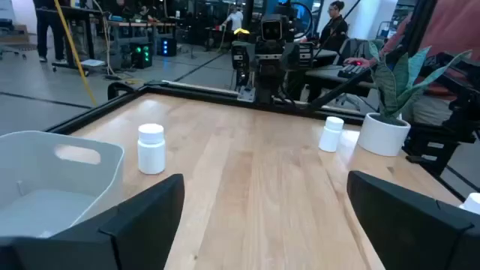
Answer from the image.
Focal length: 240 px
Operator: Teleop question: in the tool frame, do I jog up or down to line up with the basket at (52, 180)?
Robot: Down.
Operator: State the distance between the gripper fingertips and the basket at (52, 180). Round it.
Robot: 34 cm.
